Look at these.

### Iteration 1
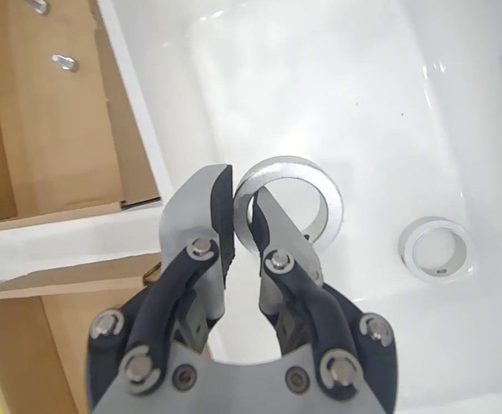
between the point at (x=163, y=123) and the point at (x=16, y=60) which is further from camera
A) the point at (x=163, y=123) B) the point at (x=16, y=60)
B)

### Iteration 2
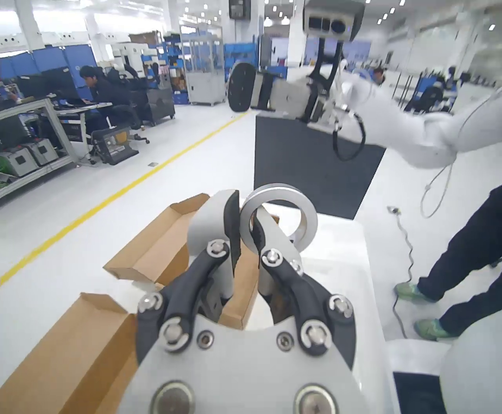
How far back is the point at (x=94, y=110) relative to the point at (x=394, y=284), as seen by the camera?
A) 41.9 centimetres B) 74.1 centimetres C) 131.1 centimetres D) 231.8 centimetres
C)
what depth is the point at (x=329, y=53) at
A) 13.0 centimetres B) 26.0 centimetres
B)
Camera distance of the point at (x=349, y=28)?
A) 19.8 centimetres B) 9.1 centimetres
A)
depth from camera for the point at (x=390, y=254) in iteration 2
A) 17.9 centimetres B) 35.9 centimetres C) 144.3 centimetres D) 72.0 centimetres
C)
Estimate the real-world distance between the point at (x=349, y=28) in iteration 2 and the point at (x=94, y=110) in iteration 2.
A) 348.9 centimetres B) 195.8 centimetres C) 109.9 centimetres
A)
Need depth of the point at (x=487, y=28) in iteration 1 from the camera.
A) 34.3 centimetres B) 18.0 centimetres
B)
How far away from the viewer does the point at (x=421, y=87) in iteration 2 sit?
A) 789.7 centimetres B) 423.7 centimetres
B)
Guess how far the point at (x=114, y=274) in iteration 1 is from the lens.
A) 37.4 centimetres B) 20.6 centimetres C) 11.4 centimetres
B)
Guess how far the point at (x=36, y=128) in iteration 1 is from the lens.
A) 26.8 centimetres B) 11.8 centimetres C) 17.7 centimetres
A)
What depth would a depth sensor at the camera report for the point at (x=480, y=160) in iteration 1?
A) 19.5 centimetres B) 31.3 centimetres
A)
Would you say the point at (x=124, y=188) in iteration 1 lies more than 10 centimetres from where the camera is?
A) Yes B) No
A)
